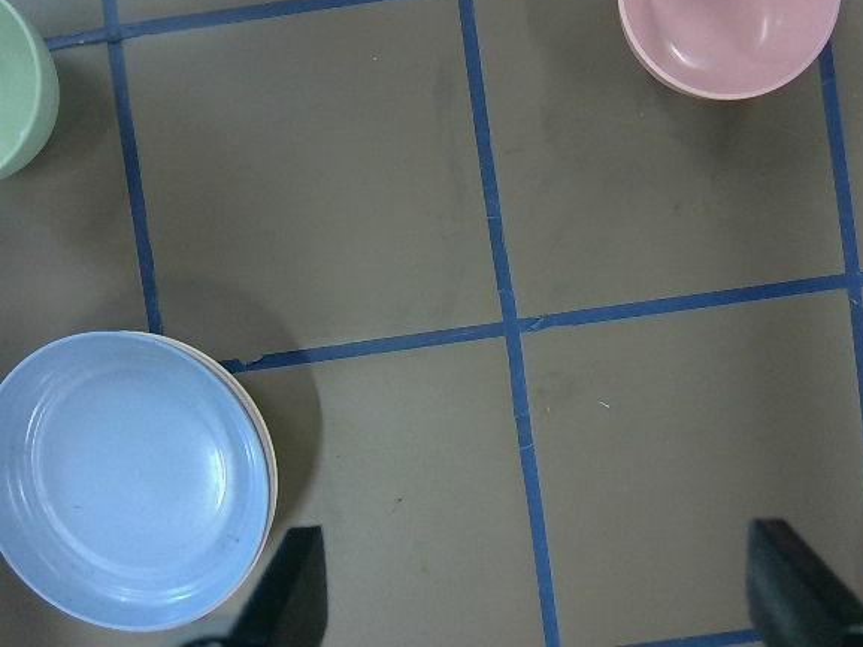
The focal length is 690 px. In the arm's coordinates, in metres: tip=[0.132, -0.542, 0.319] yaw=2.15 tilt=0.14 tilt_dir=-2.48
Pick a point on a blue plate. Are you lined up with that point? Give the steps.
Blue plate: at (135, 466)
Where the gripper would land: (506, 383)
Error right in the image ≈ -0.259 m
Error up in the image ≈ -0.052 m
Image right, in the arm's axes = (cos(yaw), sin(yaw)) = (cos(2.15), sin(2.15)) = (-0.547, 0.837)
Image up, in the arm's axes = (-sin(yaw), cos(yaw)) = (-0.837, -0.547)
Move = error right × image right + error up × image up = -0.259 × (-0.547, 0.837) + (-0.052) × (-0.837, -0.547) = (0.185, -0.188) m
Goal = tip + move = (0.132, -0.542) + (0.185, -0.188) = (0.317, -0.730) m
Distance to move = √(0.185² + (-0.188)²) = 0.264 m
Lined up (within 0.02 m)? 0.264 ≥ 0.02, so no
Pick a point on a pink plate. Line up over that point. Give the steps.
Pink plate: at (727, 11)
Where the gripper would land: (506, 383)
Error right in the image ≈ 0.153 m
Error up in the image ≈ 0.247 m
Image right, in the arm's axes = (cos(yaw), sin(yaw)) = (cos(2.15), sin(2.15)) = (-0.547, 0.837)
Image up, in the arm's axes = (-sin(yaw), cos(yaw)) = (-0.837, -0.547)
Move = error right × image right + error up × image up = 0.153 × (-0.547, 0.837) + 0.247 × (-0.837, -0.547) = (-0.290, -0.007) m
Goal = tip + move = (0.132, -0.542) + (-0.290, -0.007) = (-0.158, -0.549) m
Distance to move = √((-0.290)² + (-0.007)²) = 0.290 m
Lined up already (within 0.02 m)? 0.290 ≥ 0.02, so no
